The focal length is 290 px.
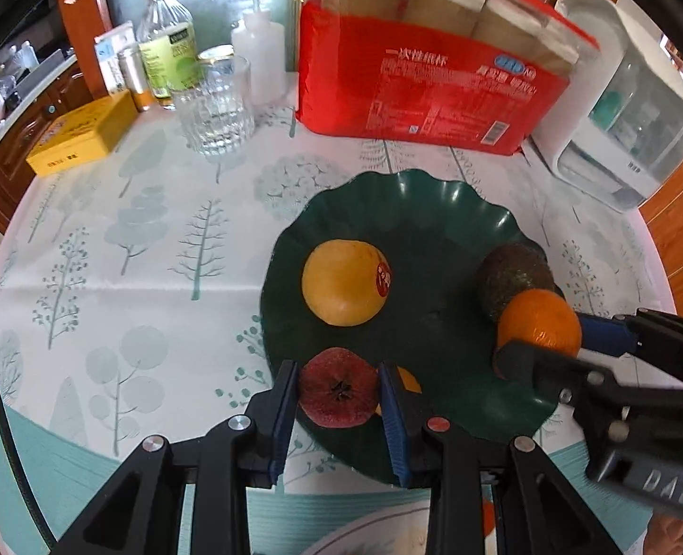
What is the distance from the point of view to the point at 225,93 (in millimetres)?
219

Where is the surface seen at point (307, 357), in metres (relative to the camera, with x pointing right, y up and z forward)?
(-0.021, -0.048, 0.171)

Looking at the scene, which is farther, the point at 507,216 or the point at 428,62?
the point at 507,216

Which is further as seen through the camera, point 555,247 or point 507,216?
point 555,247

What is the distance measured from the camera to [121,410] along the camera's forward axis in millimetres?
151

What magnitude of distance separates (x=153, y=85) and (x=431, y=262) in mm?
408

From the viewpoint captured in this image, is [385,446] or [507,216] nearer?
[385,446]

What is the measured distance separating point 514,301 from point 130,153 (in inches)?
15.82

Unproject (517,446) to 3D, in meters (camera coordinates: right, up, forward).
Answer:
(0.050, -0.046, 0.060)

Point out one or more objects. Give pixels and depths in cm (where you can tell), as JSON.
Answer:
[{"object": "yellow box", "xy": [79, 133]}, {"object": "glass", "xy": [214, 106]}, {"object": "white appliance", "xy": [628, 117]}, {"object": "dark avocado", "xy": [516, 277], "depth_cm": 16.9}, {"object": "dark green plate", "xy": [429, 211], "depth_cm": 23.6}, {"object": "dark red fruit", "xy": [336, 394], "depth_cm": 10.1}]

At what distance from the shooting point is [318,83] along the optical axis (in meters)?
0.223

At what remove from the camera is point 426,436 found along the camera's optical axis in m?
0.072

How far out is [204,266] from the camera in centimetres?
20.8

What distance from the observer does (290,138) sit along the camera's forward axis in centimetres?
28.1

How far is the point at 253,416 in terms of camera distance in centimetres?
8.0

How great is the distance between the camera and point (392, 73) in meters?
0.204

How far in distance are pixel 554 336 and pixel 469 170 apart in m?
0.245

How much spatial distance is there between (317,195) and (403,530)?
25.1 cm
